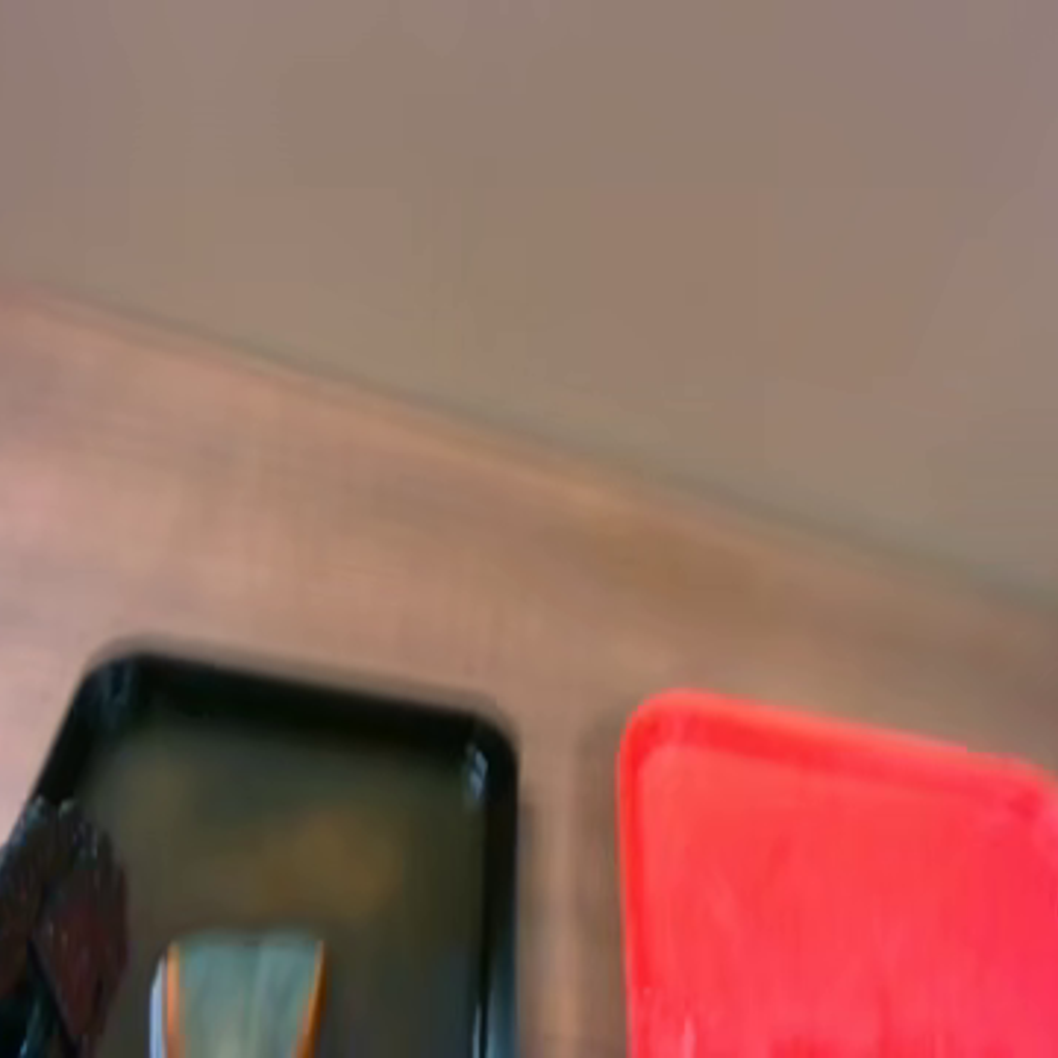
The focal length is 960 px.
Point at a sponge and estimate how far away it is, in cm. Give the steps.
Pixel: (242, 985)
Edge pixels: (154, 994), (318, 994)
Apparent size = 318 - 154 = 164 px
Actual size ≈ 5.5 cm
Depth = focal length * actual size / apparent size = 960 * 5.5 / 164 = 32.2 cm
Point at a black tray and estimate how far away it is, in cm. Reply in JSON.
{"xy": [283, 824], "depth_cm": 40.0}
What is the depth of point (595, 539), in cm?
60.6
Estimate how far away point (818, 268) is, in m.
0.570
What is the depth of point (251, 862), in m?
0.384
